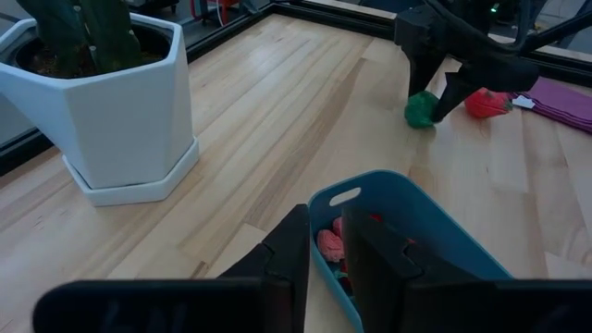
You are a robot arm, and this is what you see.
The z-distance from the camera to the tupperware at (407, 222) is 10.5 inches.
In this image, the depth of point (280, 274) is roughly 2.3 inches.
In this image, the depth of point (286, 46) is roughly 22.7 inches.
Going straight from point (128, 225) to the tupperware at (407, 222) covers 10.1 inches.
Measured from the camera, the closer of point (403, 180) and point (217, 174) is point (403, 180).
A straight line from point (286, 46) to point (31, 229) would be 18.8 inches long.
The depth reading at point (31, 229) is 10.5 inches.
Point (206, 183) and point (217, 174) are 0.7 inches apart.
